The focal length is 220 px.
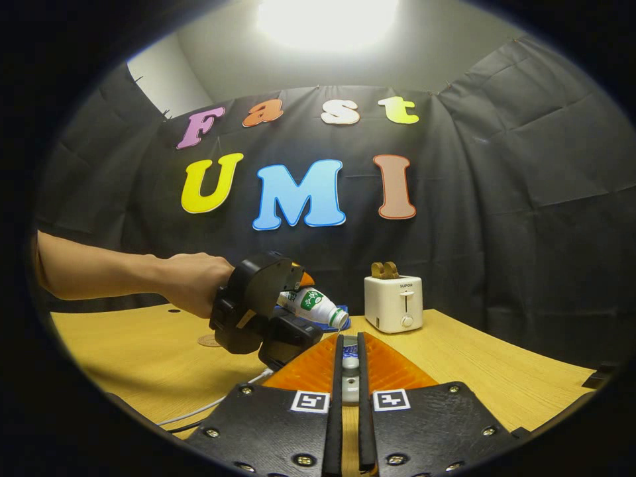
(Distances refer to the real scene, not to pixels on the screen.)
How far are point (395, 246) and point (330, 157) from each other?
0.497m

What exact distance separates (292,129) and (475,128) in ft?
2.848

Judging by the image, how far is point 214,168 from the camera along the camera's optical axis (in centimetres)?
85.3

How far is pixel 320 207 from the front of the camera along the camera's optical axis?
776mm

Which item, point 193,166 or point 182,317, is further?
point 193,166

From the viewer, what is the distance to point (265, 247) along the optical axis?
0.774 metres

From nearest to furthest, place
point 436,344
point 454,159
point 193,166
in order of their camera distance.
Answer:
point 436,344 → point 454,159 → point 193,166

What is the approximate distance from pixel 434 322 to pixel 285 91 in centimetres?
160.5

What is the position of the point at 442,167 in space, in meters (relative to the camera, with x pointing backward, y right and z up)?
(-0.742, 0.525, 0.353)

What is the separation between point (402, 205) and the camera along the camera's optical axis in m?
0.763

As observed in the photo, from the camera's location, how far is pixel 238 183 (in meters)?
0.832

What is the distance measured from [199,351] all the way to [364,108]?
4.336ft

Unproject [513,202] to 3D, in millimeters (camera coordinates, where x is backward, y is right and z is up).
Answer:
(-462, 642, 147)

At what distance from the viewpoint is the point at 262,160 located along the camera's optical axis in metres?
0.859

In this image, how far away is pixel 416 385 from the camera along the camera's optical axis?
6.1 centimetres

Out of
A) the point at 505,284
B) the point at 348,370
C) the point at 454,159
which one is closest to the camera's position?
the point at 348,370

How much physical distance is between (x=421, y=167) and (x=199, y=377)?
1054 millimetres

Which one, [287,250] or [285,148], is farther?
[285,148]

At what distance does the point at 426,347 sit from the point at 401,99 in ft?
4.450

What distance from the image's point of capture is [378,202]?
774 mm

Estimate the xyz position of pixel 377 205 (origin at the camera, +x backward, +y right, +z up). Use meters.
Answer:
(-0.771, 0.227, 0.144)

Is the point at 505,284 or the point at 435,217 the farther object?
the point at 435,217

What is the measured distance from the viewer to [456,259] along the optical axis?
0.652 metres
